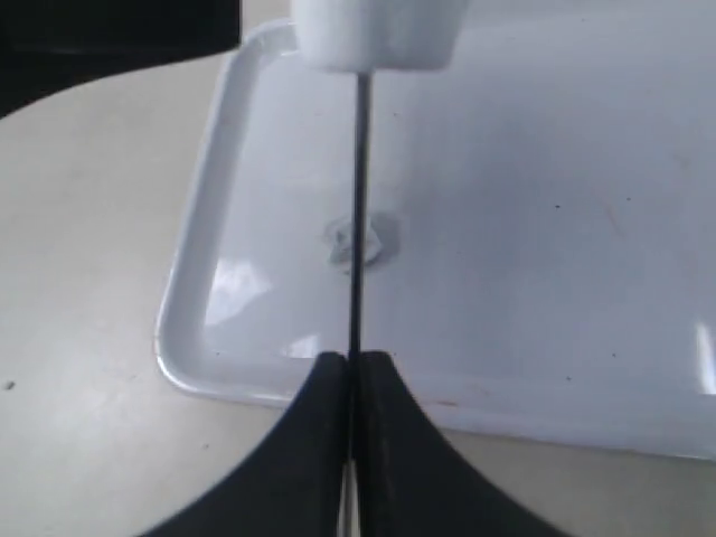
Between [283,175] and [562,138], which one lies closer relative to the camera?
[562,138]

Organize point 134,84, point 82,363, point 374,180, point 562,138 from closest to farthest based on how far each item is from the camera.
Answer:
point 562,138 → point 374,180 → point 82,363 → point 134,84

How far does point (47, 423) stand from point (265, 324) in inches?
4.71

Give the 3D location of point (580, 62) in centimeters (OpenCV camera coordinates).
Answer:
(9.4, -7.7, 23.5)

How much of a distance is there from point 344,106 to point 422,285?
10.3 centimetres

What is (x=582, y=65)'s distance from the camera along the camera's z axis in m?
0.23

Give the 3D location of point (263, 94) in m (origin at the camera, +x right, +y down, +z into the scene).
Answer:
(-0.049, -0.080, 0.293)

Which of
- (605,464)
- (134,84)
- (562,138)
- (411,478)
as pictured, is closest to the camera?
(411,478)

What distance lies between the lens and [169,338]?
0.816 feet

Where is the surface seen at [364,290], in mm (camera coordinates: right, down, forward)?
(3, 19, 229)

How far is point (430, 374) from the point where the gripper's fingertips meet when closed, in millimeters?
93

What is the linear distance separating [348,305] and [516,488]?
91mm

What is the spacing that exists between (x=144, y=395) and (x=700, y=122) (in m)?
0.25

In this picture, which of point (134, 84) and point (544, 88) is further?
point (134, 84)

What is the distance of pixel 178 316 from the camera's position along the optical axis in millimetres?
253

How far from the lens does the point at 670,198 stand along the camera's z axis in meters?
0.20

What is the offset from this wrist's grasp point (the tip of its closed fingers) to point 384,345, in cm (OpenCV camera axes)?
(1.2, 0.8, 9.8)

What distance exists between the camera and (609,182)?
0.21 m

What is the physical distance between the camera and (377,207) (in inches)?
9.52

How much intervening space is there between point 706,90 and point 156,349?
0.812ft

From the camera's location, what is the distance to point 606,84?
0.743 feet

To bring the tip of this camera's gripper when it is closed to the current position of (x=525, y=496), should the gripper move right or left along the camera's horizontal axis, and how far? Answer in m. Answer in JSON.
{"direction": "right", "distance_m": 0.056}

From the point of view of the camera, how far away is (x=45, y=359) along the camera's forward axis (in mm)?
278

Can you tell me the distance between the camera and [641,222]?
0.20m

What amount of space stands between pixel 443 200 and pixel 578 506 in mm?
120

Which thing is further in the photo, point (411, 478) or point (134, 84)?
point (134, 84)

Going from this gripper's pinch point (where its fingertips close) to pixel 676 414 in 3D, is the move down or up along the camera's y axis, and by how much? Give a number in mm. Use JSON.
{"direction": "down", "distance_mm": 22}
